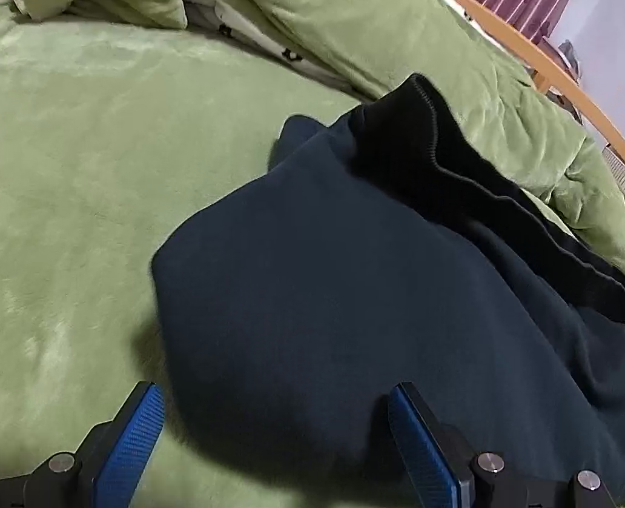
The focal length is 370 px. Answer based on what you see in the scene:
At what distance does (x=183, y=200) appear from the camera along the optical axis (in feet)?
0.680

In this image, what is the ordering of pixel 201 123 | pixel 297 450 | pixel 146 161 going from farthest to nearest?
pixel 201 123
pixel 146 161
pixel 297 450

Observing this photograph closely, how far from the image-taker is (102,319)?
0.456ft

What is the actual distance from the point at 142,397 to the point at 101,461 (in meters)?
0.030

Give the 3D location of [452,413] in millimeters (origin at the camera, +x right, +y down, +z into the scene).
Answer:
(55, 60, 128)

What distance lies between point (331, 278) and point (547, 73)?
3.403ft

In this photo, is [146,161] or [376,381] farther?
[146,161]

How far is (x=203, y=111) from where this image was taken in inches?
11.31

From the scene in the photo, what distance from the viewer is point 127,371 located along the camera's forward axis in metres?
0.129

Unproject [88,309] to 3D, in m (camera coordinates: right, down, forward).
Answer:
(-0.097, 0.022, 0.139)

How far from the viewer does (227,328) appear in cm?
12.2

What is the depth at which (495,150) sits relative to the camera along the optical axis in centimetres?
51.4

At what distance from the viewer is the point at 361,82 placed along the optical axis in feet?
1.488

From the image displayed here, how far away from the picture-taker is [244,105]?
1.068ft

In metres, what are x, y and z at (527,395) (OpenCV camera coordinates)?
(0.105, 0.064, 0.147)

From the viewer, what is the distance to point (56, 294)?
0.445 ft

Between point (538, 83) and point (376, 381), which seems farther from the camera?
point (538, 83)

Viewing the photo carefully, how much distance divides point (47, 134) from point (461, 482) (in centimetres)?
28.6

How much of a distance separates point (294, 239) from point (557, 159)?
592 mm

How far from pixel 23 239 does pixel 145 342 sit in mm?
86

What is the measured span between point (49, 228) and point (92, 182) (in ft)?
0.142

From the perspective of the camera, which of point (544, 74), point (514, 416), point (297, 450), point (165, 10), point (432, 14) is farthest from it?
point (544, 74)
